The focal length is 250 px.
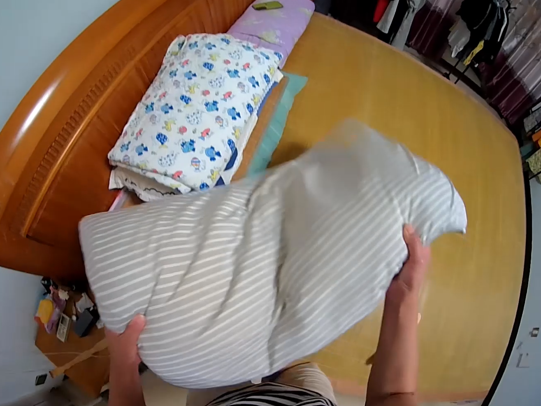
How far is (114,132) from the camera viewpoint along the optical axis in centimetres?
63.1

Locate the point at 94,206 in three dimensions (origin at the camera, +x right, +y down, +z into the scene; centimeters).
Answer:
(-57.3, 1.8, 69.0)

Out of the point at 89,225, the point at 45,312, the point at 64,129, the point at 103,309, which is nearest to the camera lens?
the point at 103,309

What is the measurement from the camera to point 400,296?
12.96 inches

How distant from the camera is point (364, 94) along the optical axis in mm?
1030

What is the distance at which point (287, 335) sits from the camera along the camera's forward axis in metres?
0.34

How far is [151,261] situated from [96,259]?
0.306 ft

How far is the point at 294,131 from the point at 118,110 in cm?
61.8

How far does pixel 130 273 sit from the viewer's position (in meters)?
0.31

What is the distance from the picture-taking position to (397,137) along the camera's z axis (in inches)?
40.16

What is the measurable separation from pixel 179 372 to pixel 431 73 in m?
1.78

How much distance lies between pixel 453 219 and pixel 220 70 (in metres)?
0.69

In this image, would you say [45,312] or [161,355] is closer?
[161,355]

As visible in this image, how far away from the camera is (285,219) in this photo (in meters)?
0.45

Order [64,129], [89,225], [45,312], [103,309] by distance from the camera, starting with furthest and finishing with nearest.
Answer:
[45,312]
[64,129]
[89,225]
[103,309]

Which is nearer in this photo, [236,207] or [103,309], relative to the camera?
[103,309]

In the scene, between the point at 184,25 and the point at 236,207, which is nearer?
the point at 236,207

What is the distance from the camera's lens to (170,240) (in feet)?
1.17

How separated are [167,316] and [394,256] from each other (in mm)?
335

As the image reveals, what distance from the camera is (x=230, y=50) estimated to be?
0.68 m

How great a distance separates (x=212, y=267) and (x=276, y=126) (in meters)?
0.64

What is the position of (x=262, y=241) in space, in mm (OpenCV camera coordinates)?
(-13, 65, 421)

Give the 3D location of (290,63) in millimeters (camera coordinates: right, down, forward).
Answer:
(110, -624, 1025)
